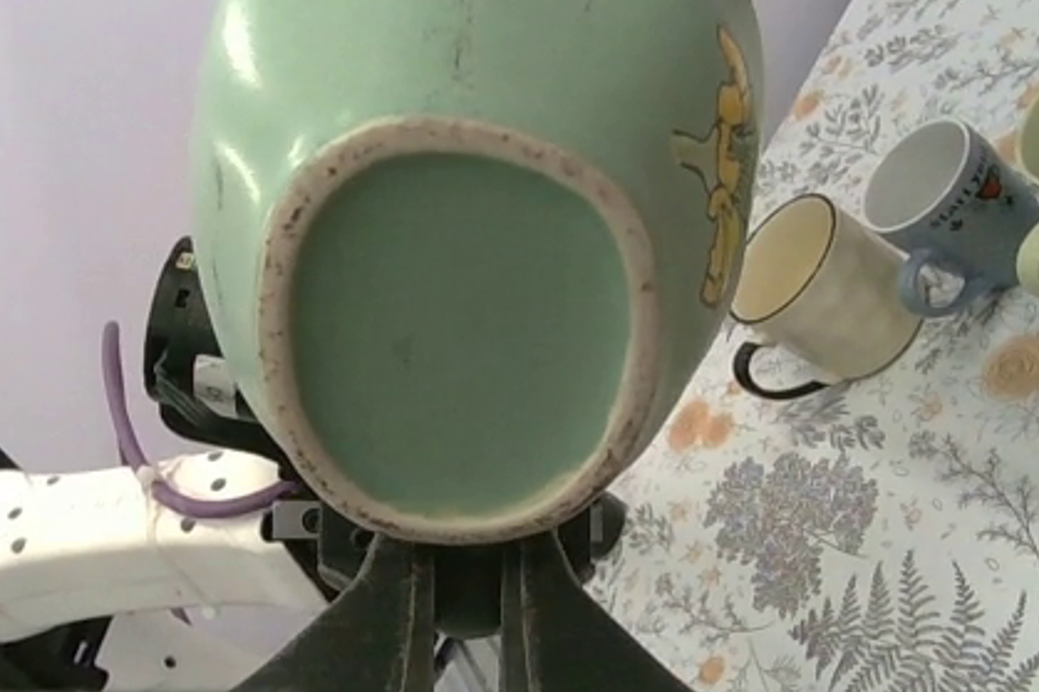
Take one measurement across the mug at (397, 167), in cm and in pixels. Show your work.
Physical size ≈ 6.0 cm
Endpoints: (195, 137), (747, 220)
Size in pixels = sqrt((747 - 195)^2 + (220 - 137)^2) = 558 px
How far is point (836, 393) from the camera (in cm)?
62.0
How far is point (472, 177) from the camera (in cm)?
8.8
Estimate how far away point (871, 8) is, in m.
0.80
